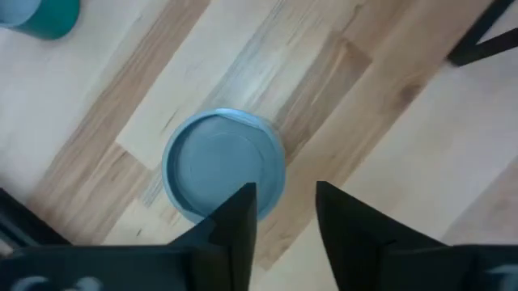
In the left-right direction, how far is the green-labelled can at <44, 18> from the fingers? left by 18.0 centimetres
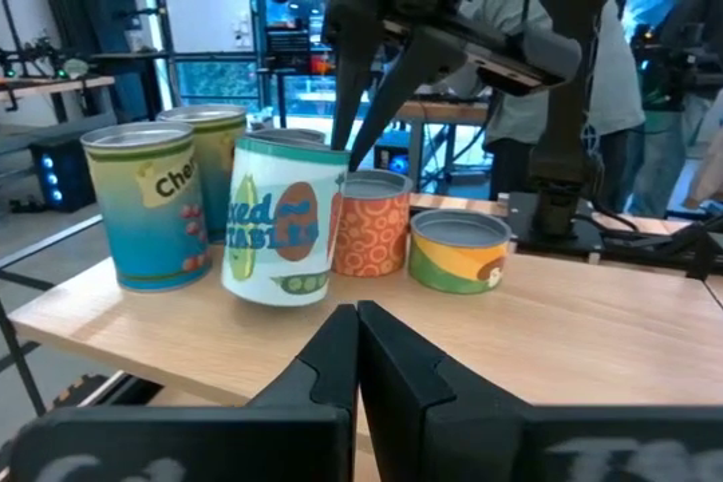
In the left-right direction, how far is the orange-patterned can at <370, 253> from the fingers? right by 2.7 centimetres
